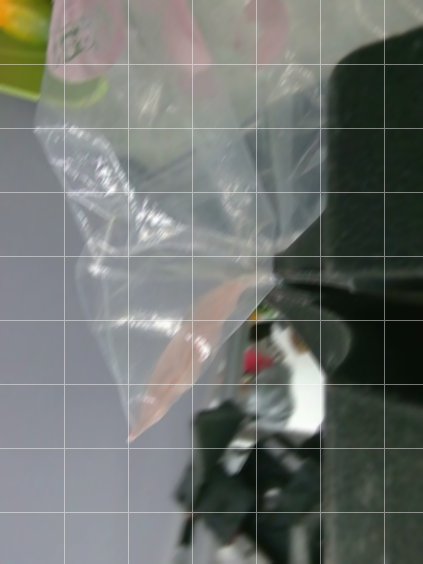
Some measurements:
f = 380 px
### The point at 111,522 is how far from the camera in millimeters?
544 millimetres

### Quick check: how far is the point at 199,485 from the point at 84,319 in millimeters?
316 millimetres

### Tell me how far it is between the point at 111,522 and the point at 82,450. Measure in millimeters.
113 millimetres

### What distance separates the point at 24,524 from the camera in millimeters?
474 millimetres

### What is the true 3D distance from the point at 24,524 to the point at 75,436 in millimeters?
109 millimetres

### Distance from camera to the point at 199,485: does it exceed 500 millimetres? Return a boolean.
False

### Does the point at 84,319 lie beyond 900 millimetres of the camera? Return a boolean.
False

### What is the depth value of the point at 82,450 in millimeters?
527 millimetres

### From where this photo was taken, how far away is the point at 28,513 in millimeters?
477 millimetres

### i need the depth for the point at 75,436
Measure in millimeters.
523 millimetres

